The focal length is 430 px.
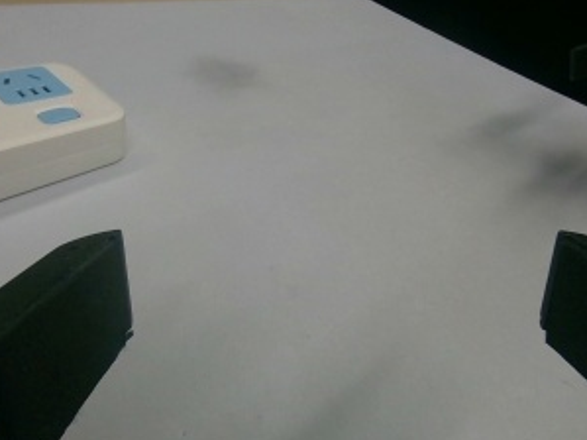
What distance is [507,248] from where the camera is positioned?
26.3 cm

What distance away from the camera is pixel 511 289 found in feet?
0.776

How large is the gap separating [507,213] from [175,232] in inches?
8.79

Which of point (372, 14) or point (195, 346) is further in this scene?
point (372, 14)

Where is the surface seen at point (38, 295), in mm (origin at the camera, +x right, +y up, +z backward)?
(-38, -11, -63)

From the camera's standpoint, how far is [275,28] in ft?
1.501

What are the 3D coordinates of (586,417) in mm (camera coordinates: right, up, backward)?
(129, -87, -186)

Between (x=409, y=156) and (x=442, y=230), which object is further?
(x=409, y=156)

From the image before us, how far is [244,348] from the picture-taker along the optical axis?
0.173 meters

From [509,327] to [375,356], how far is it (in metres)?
0.081

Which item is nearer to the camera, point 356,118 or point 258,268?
point 258,268

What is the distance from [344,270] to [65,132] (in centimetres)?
15.2

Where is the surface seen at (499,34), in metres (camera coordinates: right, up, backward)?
(0.301, 0.271, -0.613)

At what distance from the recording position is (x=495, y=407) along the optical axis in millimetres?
179

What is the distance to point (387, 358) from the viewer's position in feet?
0.608

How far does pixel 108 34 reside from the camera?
0.355 m

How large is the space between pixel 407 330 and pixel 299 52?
0.318 meters

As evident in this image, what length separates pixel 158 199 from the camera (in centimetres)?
22.6

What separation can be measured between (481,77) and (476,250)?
331mm

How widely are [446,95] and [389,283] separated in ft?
0.944

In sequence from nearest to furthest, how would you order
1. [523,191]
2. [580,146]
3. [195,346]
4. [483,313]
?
[195,346] < [483,313] < [523,191] < [580,146]

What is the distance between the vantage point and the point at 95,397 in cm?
14.7

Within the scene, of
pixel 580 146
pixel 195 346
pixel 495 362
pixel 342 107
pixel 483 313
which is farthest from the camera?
pixel 580 146
